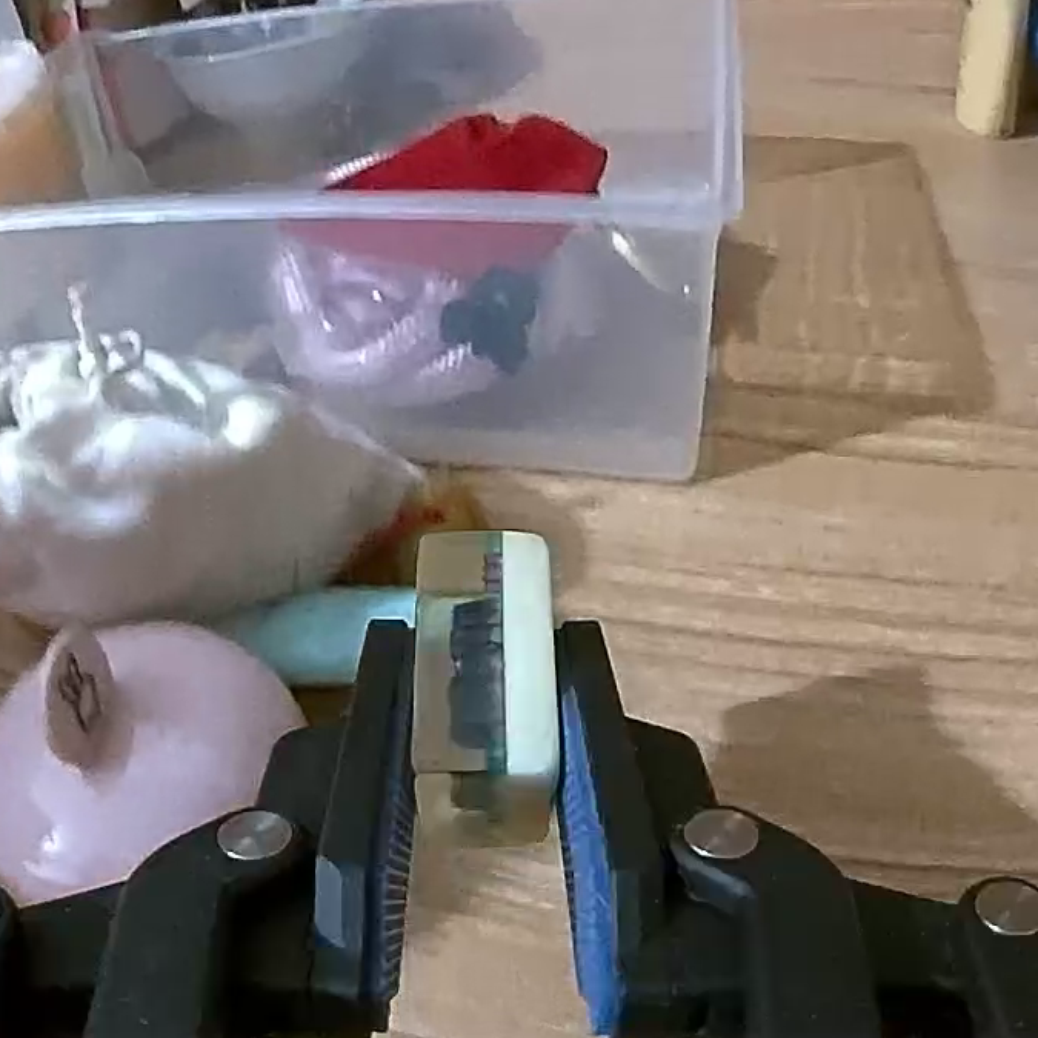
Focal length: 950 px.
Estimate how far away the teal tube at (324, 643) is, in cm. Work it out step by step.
Actual size ≈ 1.9 cm
Endpoints: (313, 593), (335, 687)
Size in pixels = sqrt((335 - 313)^2 + (687 - 593)^2) = 97 px
Depth = focal length * actual size / size in pixels = 950 * 1.9 / 97 = 18.6 cm
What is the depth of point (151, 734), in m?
0.133
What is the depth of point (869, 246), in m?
0.288
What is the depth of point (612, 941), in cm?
6.8
